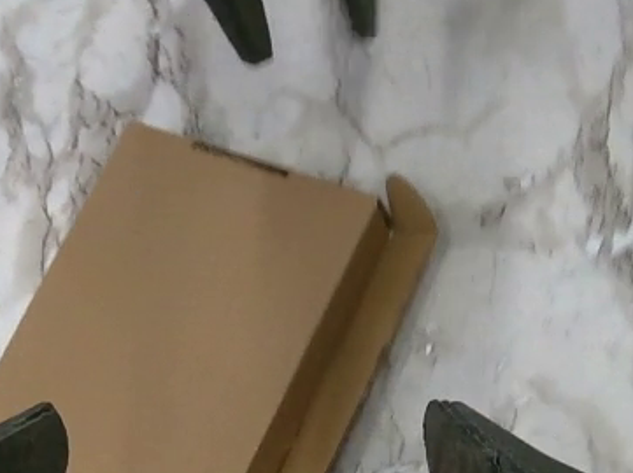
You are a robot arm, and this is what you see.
<question>how far in front of the tool tip is the plain brown cardboard paper box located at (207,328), along the approach
[meters]</question>
<answer>0.095</answer>
<question>In this picture, the plain brown cardboard paper box is left of the gripper or right?</question>
<answer>left</answer>
